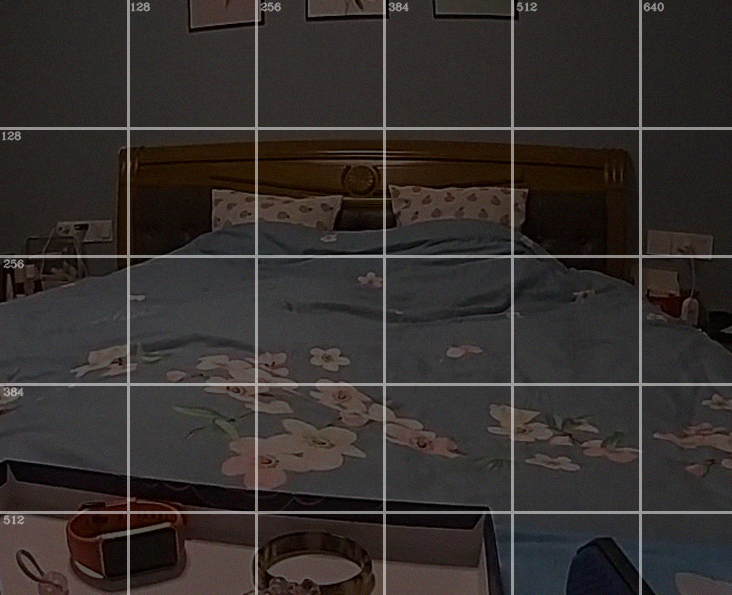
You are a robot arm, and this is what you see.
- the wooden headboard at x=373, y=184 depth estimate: 2.32 m
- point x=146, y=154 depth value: 2.47 m
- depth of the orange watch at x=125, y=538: 0.32 m
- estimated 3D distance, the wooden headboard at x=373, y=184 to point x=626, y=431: 1.60 m
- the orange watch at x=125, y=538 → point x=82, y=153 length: 2.54 m
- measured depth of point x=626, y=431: 0.85 m
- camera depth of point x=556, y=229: 2.22 m
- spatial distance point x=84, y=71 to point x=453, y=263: 1.66 m
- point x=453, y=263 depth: 1.94 m
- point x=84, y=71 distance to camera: 2.51 m
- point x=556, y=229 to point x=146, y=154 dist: 1.47 m
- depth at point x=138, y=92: 2.49 m
